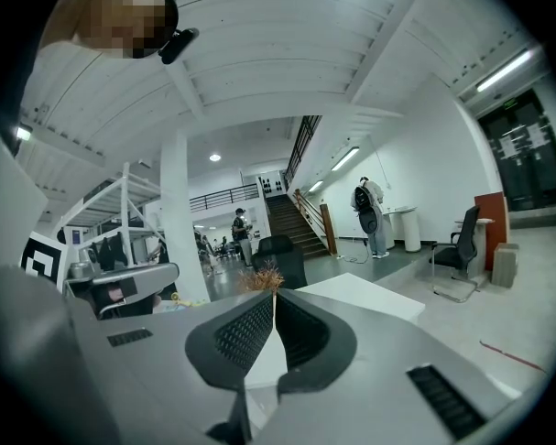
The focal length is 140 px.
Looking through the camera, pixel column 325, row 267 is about 2.4 m away.
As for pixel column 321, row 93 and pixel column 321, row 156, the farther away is pixel column 321, row 156.
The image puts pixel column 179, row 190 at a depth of 1.3 m.
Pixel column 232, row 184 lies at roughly 6.4 m from the camera.
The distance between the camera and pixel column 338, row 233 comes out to 5.0 m.
